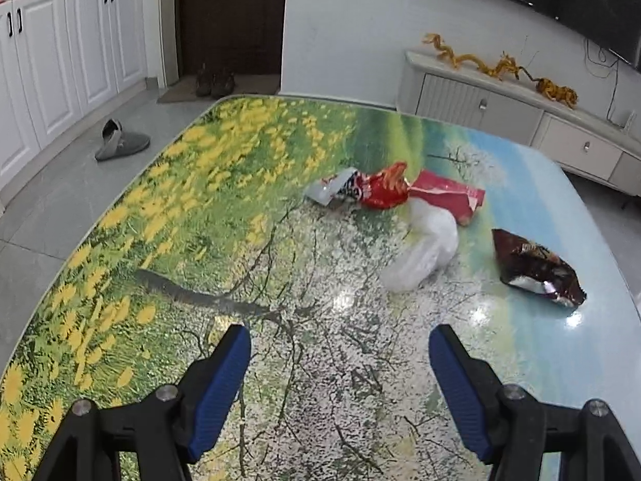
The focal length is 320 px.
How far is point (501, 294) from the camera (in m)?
0.237
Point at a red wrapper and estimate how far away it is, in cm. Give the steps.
Position in the image: (452, 196)
Opposite edges: (418, 176), (476, 209)
Size in the image = sqrt((476 - 418)^2 + (209 - 176)^2) = 67 px
Physical size ≈ 6.2 cm
Depth = focal length * physical size / size in the image = 320 * 6.2 / 67 = 29.6 cm
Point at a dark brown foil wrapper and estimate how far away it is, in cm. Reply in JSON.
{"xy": [527, 263], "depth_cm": 23.1}
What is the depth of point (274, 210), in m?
0.281
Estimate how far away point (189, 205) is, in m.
0.274
